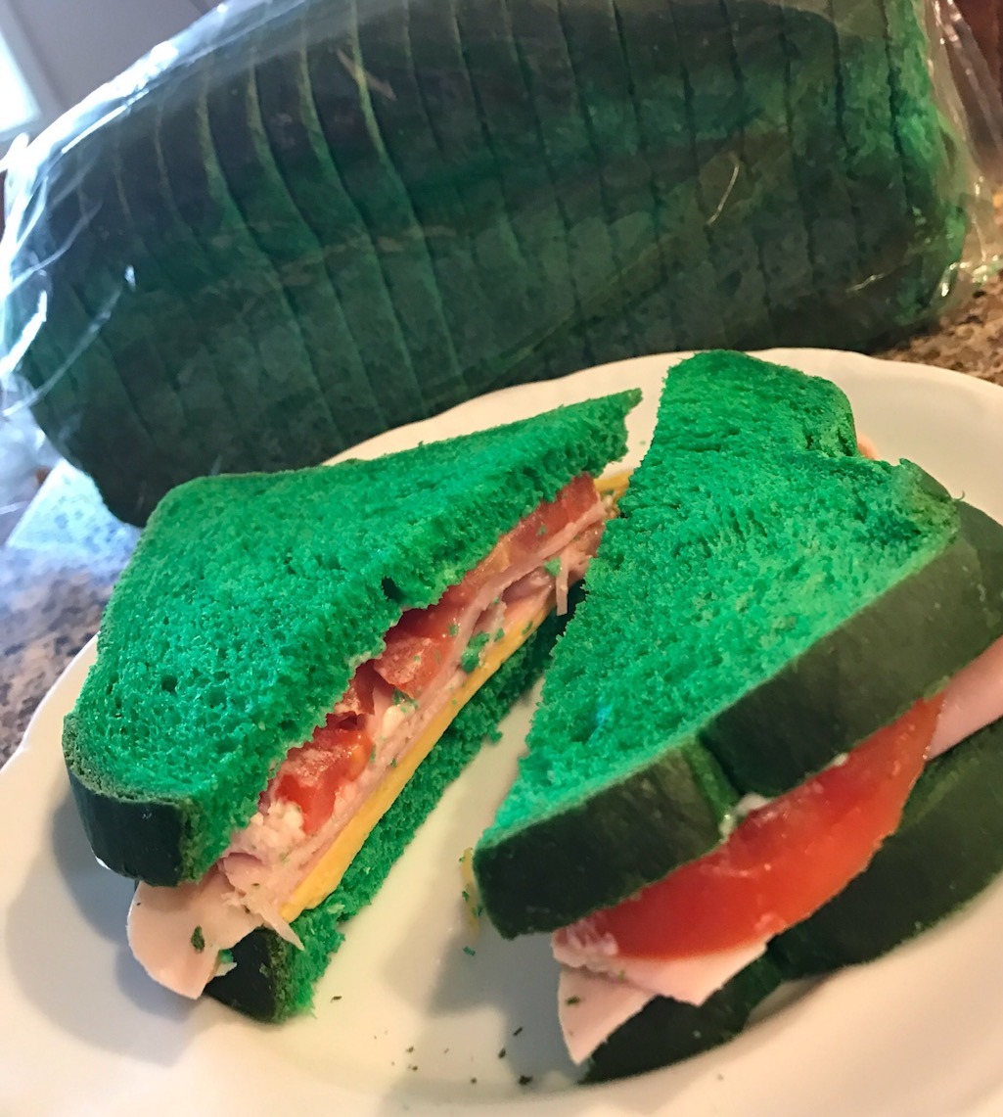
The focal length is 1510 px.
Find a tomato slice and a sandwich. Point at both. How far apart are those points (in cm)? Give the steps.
Tomato slice: pixel (779, 856), depth ≈ 21.6 cm
Sandwich: pixel (317, 682), depth ≈ 25.2 cm
Gap across the image ≈ 7.4 cm
Depth gap = 25.2 - 21.6 = 3.6 cm
Distance = sqrt(gap across the image^2 + depth gap^2) = sqrt(7.4^2 + 3.6^2) = 8.2 cm
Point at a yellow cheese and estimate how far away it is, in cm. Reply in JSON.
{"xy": [416, 755], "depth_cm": 27.2}
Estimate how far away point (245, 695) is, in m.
0.25
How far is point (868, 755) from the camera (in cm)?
21.9
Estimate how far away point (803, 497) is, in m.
0.26
